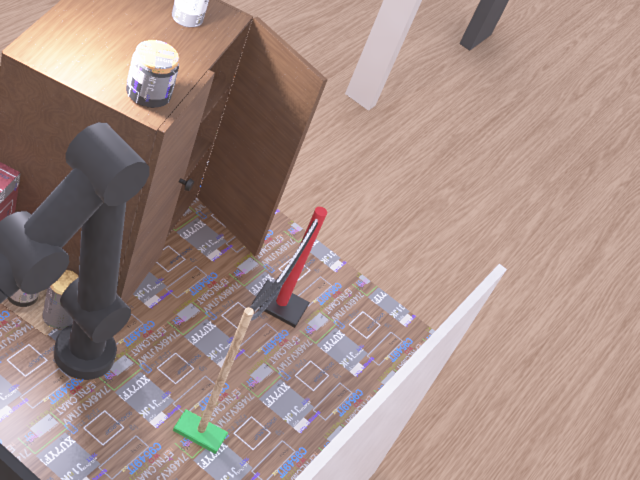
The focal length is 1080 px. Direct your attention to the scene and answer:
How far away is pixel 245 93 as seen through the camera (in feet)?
7.655

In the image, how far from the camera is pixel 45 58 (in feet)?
6.402

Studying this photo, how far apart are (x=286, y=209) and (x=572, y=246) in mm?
1070

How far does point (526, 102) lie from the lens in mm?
4382

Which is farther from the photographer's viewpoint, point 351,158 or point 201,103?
point 351,158

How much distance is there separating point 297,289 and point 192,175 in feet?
1.217

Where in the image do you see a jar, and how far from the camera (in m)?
(153,74), 1.887 m

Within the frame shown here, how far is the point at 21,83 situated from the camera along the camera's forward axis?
195.6 cm

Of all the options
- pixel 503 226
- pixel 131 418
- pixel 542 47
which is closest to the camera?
pixel 131 418

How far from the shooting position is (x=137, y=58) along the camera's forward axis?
1887 millimetres

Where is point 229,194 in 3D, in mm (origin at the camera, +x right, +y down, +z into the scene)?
(-211, -106, 2510)

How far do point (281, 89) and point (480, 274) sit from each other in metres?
1.565

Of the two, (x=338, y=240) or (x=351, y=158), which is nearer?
(x=338, y=240)

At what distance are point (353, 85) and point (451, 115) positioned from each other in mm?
426

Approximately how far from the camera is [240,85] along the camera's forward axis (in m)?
2.335

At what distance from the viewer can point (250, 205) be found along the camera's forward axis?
247.0 cm

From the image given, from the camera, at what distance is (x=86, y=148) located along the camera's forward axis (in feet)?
5.697

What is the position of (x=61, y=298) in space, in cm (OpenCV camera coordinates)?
(-50.0, 11.3, 208.2)
